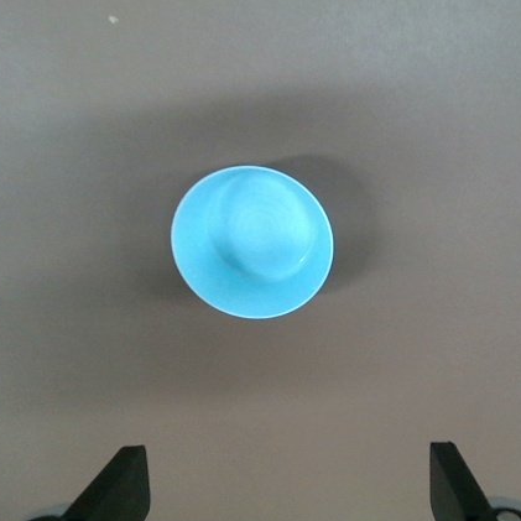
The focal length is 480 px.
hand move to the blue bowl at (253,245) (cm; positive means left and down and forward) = +4, -6, +24
